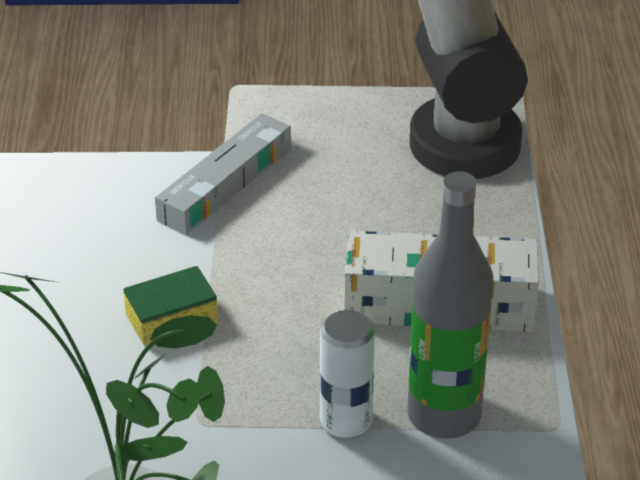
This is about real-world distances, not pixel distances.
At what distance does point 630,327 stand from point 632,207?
318 millimetres

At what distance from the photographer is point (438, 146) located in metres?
2.066

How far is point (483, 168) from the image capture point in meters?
2.062

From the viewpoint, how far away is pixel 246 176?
2.056 metres

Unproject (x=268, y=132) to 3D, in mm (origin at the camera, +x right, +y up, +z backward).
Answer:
(-61, 128, -2085)

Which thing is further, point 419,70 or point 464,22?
point 419,70

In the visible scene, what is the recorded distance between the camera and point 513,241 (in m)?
1.880

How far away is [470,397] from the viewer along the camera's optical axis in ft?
5.682

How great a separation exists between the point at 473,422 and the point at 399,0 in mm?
2045

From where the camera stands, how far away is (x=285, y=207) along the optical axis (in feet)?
6.679

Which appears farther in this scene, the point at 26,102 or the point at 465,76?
the point at 26,102

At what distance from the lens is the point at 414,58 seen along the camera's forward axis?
11.573 feet

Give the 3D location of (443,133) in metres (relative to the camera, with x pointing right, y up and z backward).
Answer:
(0.146, 0.126, -2.076)

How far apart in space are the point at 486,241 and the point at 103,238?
17.35 inches

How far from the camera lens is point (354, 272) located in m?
1.842

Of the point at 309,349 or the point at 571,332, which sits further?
the point at 571,332

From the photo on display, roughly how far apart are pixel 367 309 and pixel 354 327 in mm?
184
